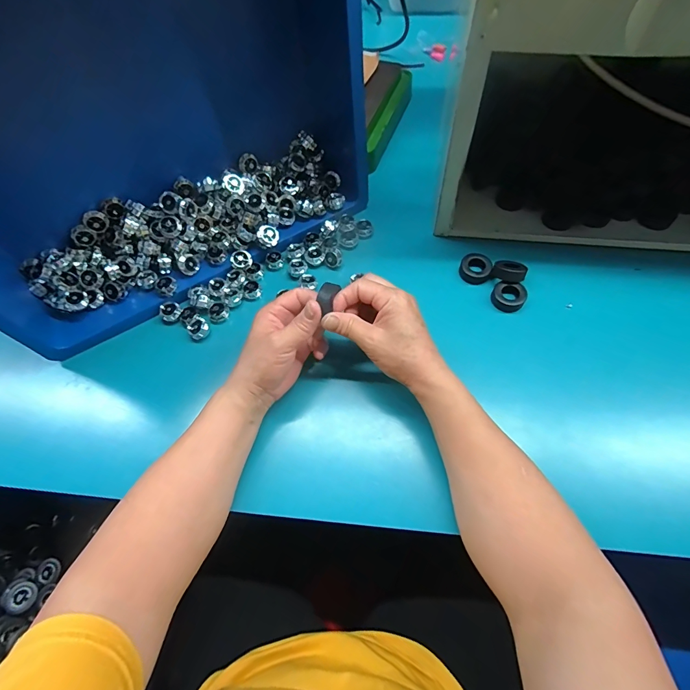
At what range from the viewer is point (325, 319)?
0.35 meters

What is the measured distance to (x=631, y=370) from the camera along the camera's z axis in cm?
40.9

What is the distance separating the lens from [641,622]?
0.24m

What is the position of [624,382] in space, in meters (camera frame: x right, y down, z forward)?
(0.307, 0.042, 0.409)

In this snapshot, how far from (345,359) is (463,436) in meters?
0.16

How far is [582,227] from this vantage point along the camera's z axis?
19.45 inches

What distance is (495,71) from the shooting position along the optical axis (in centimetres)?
64.4

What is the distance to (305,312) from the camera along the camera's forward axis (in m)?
0.35

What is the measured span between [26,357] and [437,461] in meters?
1.31

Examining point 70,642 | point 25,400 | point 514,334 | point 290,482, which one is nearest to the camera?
point 70,642

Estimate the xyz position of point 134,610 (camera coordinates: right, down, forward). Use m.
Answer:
(-0.156, 0.197, 0.276)

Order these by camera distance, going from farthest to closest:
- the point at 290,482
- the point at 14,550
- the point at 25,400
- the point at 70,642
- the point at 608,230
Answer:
1. the point at 25,400
2. the point at 14,550
3. the point at 608,230
4. the point at 290,482
5. the point at 70,642

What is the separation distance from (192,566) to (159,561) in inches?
1.62

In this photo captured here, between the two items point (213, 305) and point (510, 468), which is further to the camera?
point (213, 305)

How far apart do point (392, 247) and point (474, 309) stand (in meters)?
0.14

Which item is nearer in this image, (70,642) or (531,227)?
(70,642)

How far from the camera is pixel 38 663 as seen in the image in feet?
0.76

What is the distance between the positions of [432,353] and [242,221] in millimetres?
297

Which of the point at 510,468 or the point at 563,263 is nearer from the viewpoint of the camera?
the point at 510,468

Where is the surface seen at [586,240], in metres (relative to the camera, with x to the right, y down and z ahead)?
(0.318, -0.137, 0.489)

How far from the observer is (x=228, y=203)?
1.573 ft

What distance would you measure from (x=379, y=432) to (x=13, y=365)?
4.231 feet

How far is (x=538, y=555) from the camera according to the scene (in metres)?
0.26
